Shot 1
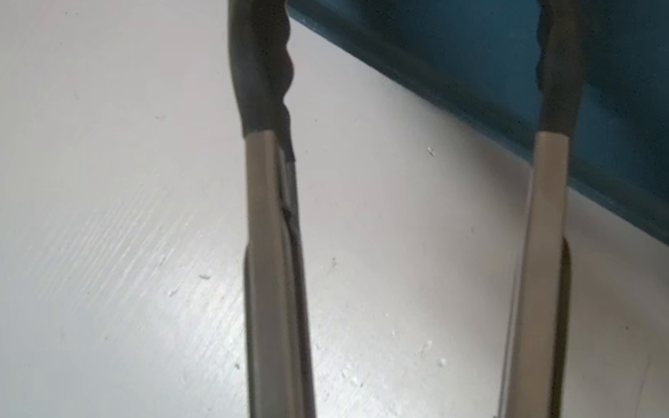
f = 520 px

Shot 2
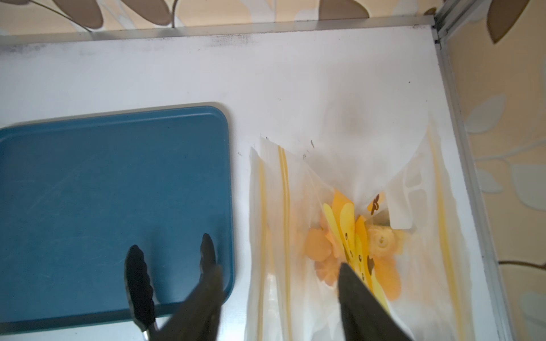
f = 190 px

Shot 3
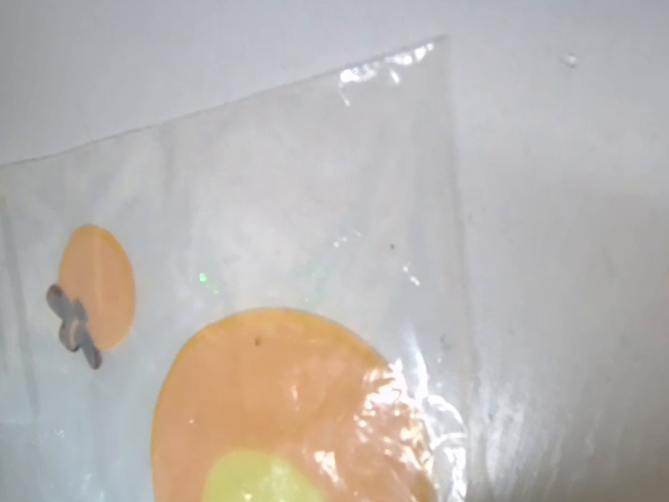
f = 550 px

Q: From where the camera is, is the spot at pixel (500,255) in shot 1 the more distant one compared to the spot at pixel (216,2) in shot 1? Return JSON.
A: {"estimate": false}
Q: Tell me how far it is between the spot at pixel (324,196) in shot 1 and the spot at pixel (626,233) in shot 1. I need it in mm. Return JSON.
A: {"estimate_mm": 96}
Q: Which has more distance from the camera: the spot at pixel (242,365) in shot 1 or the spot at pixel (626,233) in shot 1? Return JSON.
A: {"estimate": "spot at pixel (242,365) in shot 1"}
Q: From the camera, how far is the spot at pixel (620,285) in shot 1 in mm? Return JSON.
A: {"estimate_mm": 150}
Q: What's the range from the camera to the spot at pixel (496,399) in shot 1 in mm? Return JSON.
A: {"estimate_mm": 162}
